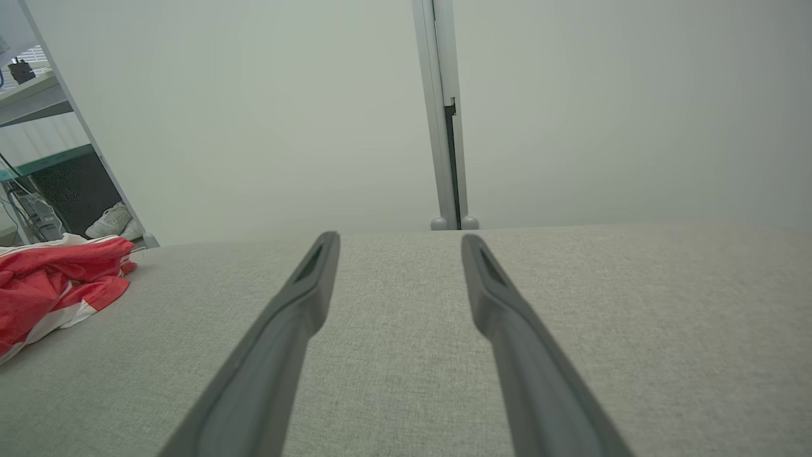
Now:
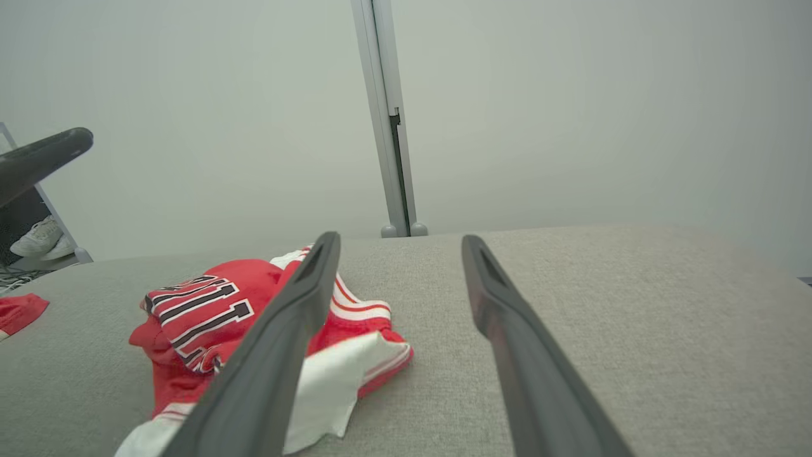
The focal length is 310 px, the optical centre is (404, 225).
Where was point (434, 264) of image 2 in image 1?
[500, 259]
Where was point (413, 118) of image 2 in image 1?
[471, 116]
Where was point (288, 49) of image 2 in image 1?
[347, 42]
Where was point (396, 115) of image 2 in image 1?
[451, 106]
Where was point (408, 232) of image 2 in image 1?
[459, 225]
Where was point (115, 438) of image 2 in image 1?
hidden
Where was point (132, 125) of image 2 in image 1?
[198, 119]
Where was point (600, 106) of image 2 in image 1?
[675, 96]
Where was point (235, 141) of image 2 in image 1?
[292, 133]
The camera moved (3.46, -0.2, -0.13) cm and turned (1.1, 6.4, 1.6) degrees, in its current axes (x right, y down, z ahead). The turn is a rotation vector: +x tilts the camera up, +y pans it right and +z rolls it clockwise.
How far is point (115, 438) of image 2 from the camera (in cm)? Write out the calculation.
In image 1: hidden, so can't triangulate
Depth by eye ≈ 20.0 cm
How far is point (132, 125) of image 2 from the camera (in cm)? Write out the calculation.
In image 1: (198, 119)
Lens distortion: too large to triangulate
Depth by eye ≈ 68.3 cm
